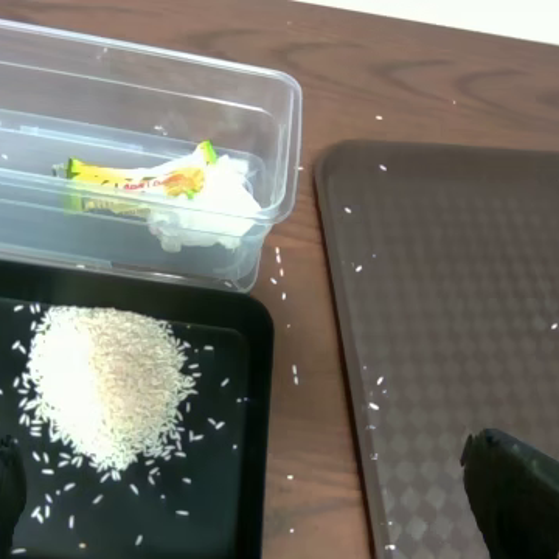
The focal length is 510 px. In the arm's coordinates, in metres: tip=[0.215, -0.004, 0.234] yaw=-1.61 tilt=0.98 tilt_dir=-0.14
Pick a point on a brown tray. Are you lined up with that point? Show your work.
Brown tray: at (514, 334)
Going straight down, the gripper lands at: (177, 532)
Error right in the picture ≈ 0.257 m
Error up in the picture ≈ 0.146 m
Picture right, in the arm's axes = (cos(yaw), sin(yaw)) = (cos(-1.61), sin(-1.61)) = (-0.039, -0.999)
Picture up, in the arm's axes = (-sin(yaw), cos(yaw)) = (0.999, -0.039)
Move = error right · picture right + error up · picture up = 0.257 · (-0.039, -0.999) + 0.146 · (0.999, -0.039) = (0.136, -0.262) m
Goal = tip + move = (0.215, -0.004) + (0.136, -0.262) = (0.351, -0.266) m
Distance to move = √(0.136² + (-0.262)²) = 0.295 m
Lined up (within 0.02 m)? 0.295 ≥ 0.02, so no
